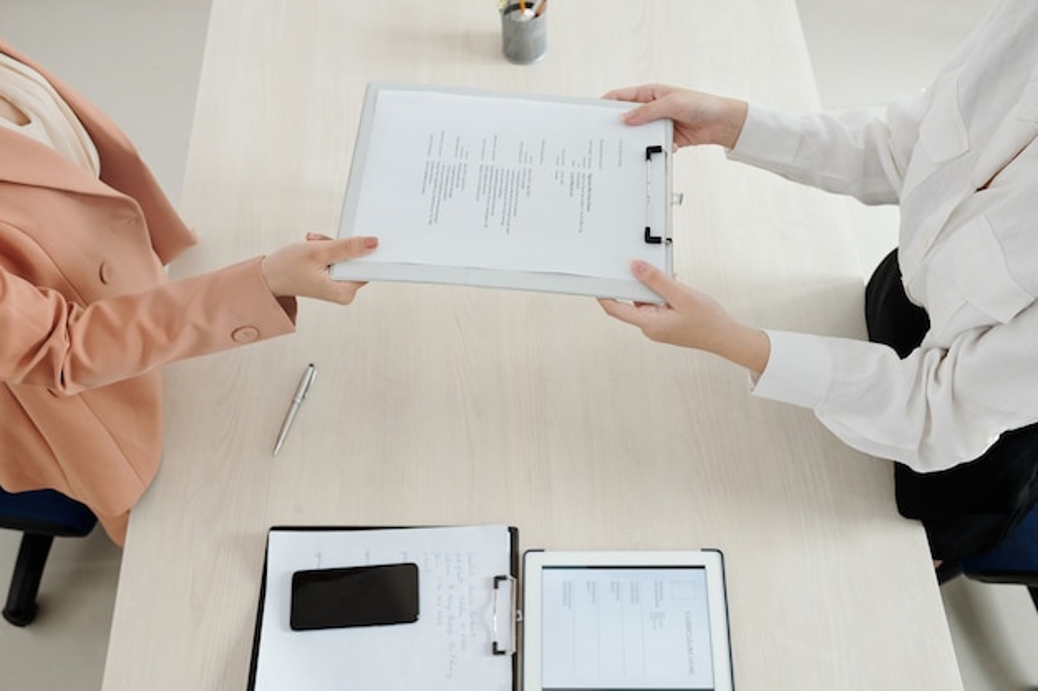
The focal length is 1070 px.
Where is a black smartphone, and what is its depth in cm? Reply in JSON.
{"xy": [354, 597], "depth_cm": 113.3}
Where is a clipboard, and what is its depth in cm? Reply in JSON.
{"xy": [506, 193], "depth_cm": 115.3}
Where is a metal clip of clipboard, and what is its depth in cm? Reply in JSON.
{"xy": [649, 198], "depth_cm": 115.4}
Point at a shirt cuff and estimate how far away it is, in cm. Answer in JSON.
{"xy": [796, 370], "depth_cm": 114.4}
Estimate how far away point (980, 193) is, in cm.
109.7
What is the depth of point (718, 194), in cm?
141.2
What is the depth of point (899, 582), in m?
1.172
